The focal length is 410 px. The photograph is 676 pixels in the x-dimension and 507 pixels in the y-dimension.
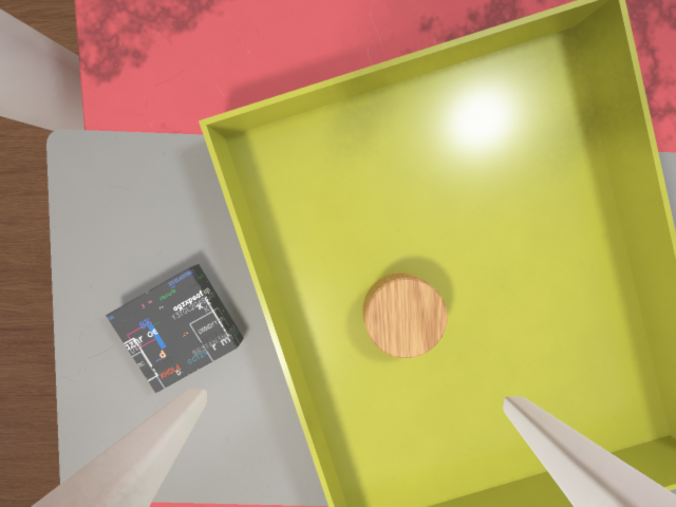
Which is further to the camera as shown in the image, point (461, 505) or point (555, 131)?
point (461, 505)

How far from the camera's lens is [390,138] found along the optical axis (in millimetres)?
285

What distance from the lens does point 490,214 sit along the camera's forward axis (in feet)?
0.956

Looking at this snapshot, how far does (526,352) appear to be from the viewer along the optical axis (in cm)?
30.3

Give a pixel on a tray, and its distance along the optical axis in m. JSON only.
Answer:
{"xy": [503, 232], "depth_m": 0.293}

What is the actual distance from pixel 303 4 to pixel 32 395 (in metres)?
1.446

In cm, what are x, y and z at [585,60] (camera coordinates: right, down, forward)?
(16.9, -13.2, 27.8)

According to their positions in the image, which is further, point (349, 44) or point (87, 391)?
point (87, 391)

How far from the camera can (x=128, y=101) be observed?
11.17 inches

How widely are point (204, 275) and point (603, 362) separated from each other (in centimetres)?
30.2

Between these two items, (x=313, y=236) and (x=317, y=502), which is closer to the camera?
(x=313, y=236)

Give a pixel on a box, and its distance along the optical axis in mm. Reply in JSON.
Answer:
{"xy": [175, 327], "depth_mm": 278}

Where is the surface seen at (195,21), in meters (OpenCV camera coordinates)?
(-0.097, -0.158, 0.279)

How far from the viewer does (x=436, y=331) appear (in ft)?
0.898

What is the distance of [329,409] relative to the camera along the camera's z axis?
0.306 meters

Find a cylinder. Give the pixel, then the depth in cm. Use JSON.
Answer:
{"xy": [405, 315], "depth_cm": 27.2}

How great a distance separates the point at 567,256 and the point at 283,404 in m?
0.236

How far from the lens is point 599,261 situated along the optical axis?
29.6 centimetres

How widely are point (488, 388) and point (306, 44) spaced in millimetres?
280

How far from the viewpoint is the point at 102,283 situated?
29.6 cm
